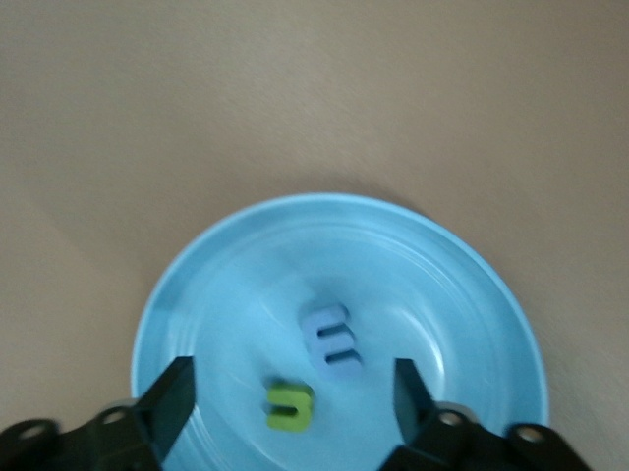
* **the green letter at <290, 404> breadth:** 2.3 cm
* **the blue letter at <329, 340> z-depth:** 19.2 cm
